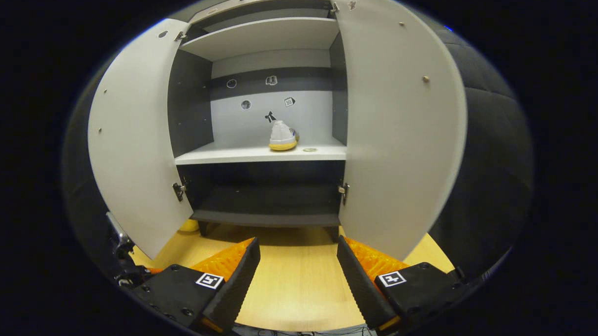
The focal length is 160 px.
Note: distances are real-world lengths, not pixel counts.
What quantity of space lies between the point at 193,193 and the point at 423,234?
574 millimetres

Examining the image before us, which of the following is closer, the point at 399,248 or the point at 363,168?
the point at 399,248

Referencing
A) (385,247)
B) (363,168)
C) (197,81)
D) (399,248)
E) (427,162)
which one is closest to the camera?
(427,162)

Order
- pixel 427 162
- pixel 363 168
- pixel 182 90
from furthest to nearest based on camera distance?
pixel 182 90, pixel 363 168, pixel 427 162

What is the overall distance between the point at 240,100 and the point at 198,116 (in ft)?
0.57

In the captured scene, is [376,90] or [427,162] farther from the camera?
[376,90]

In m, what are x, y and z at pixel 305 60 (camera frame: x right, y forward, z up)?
(0.026, 0.471, 0.473)

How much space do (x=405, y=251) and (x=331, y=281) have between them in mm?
261

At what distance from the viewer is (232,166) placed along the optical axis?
60.3cm

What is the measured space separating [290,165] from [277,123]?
0.899 feet

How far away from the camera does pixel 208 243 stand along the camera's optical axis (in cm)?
40.2

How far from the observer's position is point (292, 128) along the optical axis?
0.58 meters

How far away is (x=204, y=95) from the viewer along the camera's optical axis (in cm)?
47.2

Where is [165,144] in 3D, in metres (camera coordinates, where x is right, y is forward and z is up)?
(-0.354, 0.302, 0.076)

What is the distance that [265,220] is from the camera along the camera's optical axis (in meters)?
0.40

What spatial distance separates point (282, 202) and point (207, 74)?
0.65m

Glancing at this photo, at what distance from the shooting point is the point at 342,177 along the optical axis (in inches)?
14.54

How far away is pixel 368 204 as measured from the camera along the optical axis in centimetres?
24.7

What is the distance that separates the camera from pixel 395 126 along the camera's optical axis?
168 millimetres

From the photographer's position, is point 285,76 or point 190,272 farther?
point 285,76

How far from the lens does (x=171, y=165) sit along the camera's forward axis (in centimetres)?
32.9

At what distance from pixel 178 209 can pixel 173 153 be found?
0.18 meters

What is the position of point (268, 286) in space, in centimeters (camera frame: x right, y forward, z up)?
(-7.4, 27.7, -32.9)
